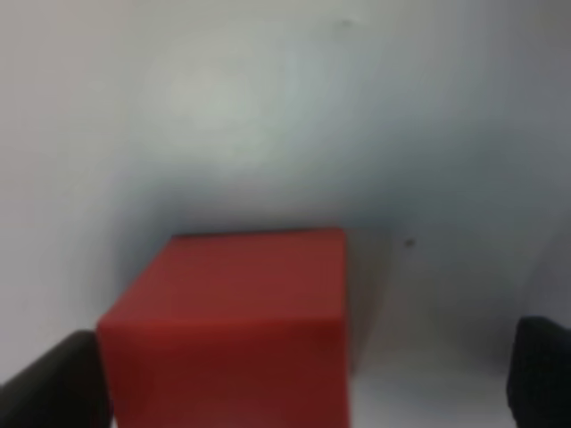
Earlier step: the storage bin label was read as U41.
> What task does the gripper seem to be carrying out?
Picking up or placing a block
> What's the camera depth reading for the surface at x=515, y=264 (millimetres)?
114 millimeters.
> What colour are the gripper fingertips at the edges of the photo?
Black
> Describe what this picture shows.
A blurry close-up shows a red block on a pale greyish surface, with dark gripper fingertips at the lower left and lower right edges.
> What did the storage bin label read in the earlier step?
U41
